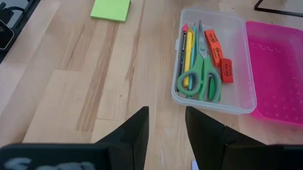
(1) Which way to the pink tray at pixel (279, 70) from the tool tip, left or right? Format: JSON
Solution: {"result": "right"}
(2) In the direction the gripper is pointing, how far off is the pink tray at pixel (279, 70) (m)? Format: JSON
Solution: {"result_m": 0.211}
